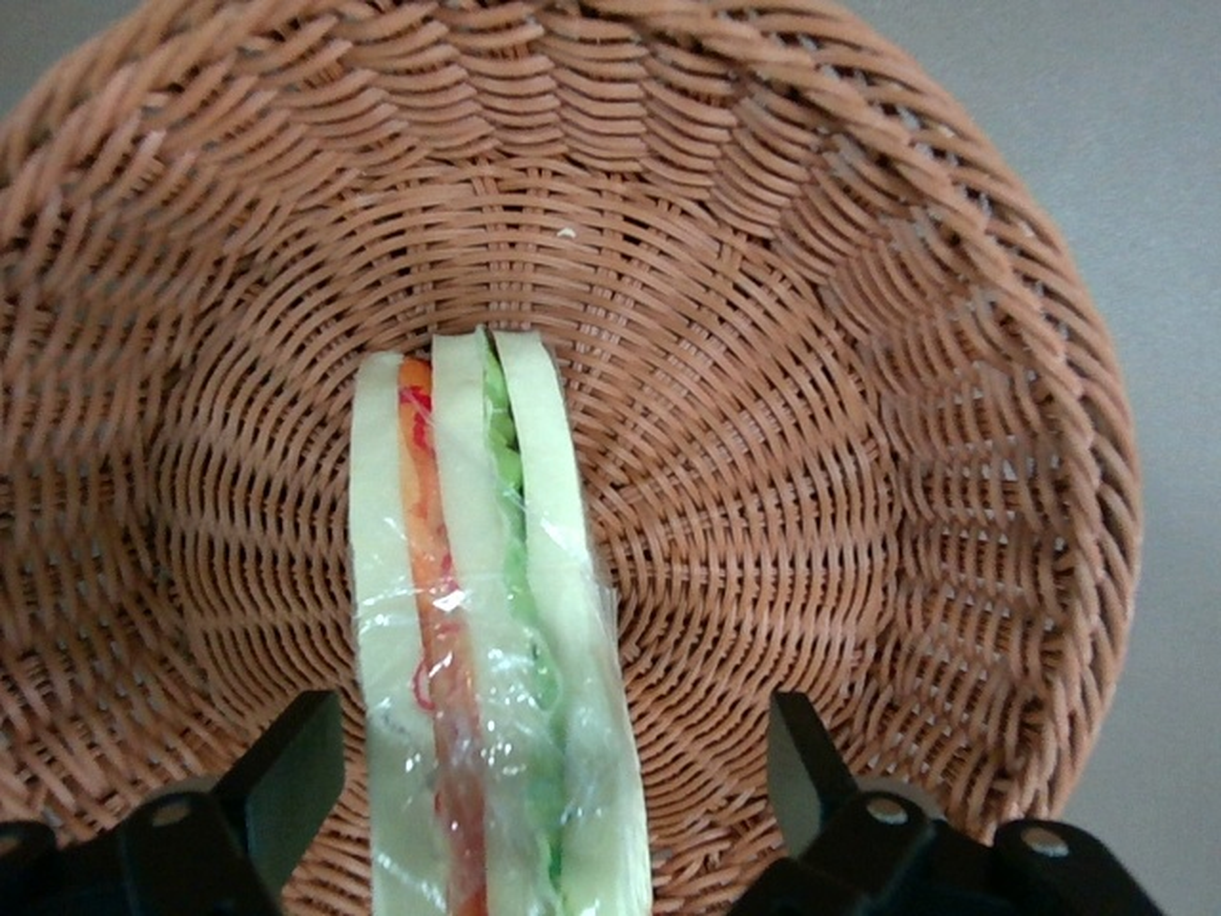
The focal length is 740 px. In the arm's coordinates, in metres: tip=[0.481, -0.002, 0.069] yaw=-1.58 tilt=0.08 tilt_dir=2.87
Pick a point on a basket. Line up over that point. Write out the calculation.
Basket: pixel (825, 333)
Where the gripper would land: (560, 705)
Offset right in the image ≈ 0.066 m
Offset up in the image ≈ 0.078 m
Image right, in the arm's axes = (cos(yaw), sin(yaw)) = (cos(-1.58), sin(-1.58)) = (-0.009, -1.000)
Image up, in the arm's axes = (-sin(yaw), cos(yaw)) = (1.000, -0.009)
Move = offset right * image right + offset up * image up = 0.066 * (-0.009, -1.000) + 0.078 * (1.000, -0.009) = (0.077, -0.067) m
New position = tip + move = (0.481, -0.002) + (0.077, -0.067) = (0.558, -0.069) m
Length of the move = sqrt(0.077^2 + (-0.067)^2) = 0.102 m
Lined up already (within 0.02 m)? 0.102 >= 0.02, so no
